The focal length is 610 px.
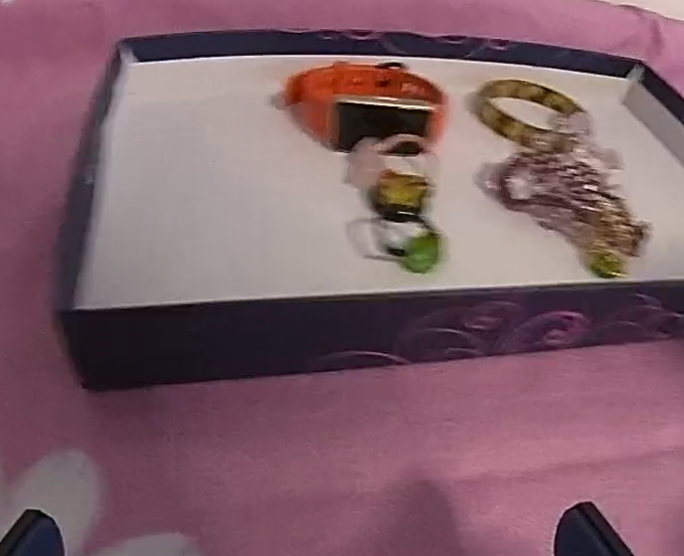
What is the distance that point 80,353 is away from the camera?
148 mm

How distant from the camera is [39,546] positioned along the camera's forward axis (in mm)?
89

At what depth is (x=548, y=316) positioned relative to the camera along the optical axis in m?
0.17

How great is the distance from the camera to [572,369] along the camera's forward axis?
185 mm

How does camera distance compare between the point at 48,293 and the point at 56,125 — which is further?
the point at 56,125

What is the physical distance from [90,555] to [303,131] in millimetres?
196

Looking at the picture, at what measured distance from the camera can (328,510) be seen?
143mm

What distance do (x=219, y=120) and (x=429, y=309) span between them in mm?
153

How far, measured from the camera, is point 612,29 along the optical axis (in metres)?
0.39

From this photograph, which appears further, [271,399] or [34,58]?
[34,58]

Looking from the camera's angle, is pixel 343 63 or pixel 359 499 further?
pixel 343 63

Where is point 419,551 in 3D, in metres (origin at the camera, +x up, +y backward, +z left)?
(-0.066, -0.137, -0.019)

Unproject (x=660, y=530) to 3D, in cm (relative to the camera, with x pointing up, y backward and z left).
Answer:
(-6.8, -14.5, -9.1)

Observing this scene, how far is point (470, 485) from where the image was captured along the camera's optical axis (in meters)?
0.15

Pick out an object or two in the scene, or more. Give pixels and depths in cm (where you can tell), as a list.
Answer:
- yellow-brown bangle (525, 105)
- purple bead bracelet (560, 189)
- dark blue tray (402, 339): 16.8 cm
- orange watch (361, 94)

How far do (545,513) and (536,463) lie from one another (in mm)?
15

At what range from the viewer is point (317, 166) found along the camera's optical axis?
247 mm

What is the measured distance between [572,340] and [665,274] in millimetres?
76
